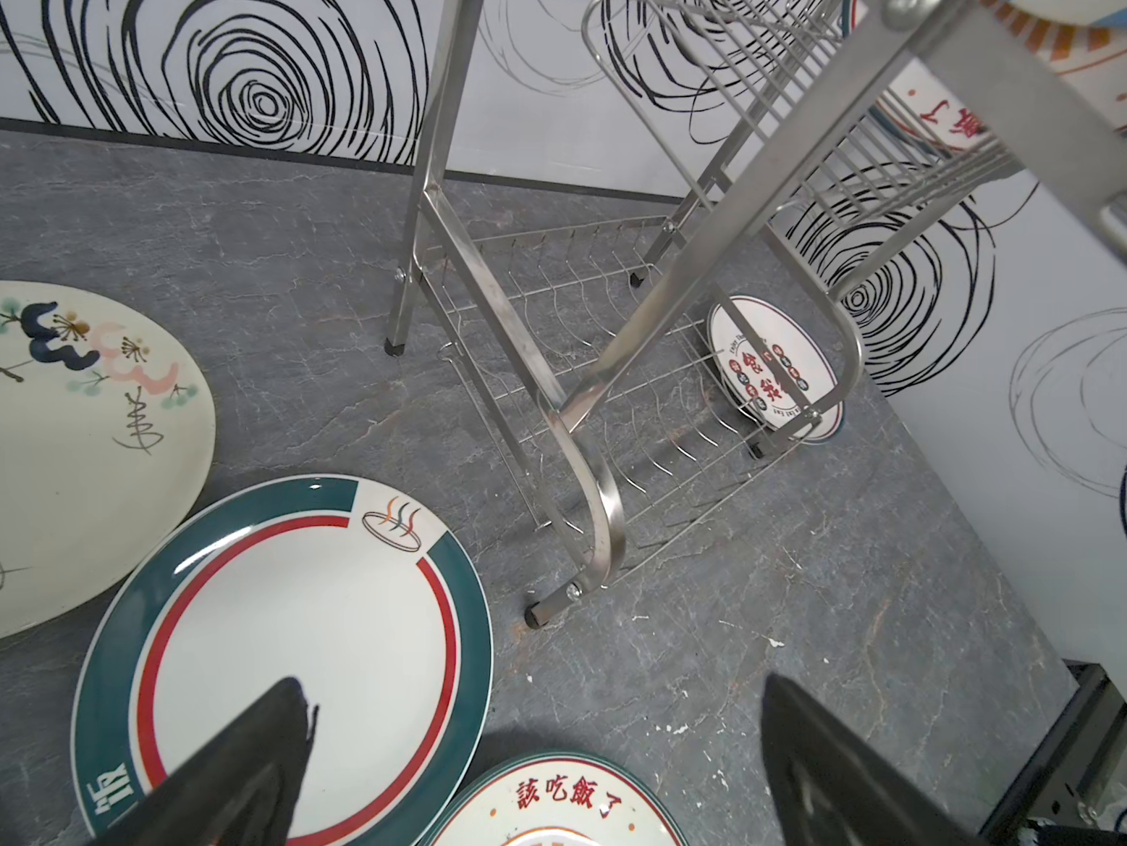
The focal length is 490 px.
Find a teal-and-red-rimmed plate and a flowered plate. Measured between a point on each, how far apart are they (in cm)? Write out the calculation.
Teal-and-red-rimmed plate: pixel (318, 581), depth ≈ 29.9 cm
Flowered plate: pixel (32, 409), depth ≈ 27.8 cm
Difference across the image ≈ 18.4 cm
Depth difference = 29.9 - 27.8 = 2.1 cm
Distance = √(difference across the image² + depth difference²) = √(18.4² + 2.1²) = 18.5 cm
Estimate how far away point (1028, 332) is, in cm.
59.9
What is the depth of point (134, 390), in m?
0.30
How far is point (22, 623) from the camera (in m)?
0.23
